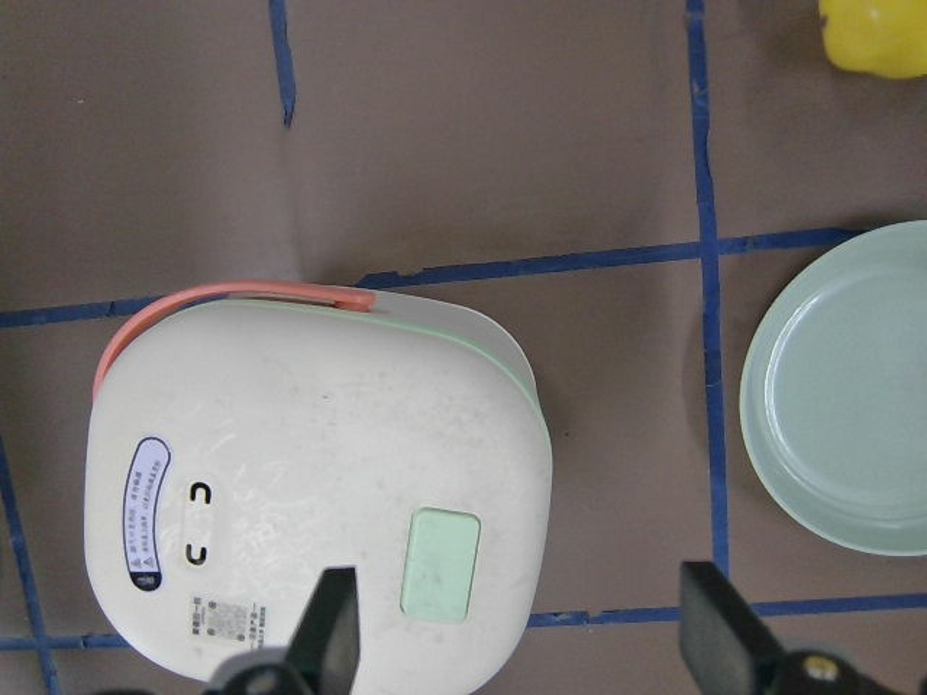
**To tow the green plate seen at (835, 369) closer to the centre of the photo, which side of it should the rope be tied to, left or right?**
left

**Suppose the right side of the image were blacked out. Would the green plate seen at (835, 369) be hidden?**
yes

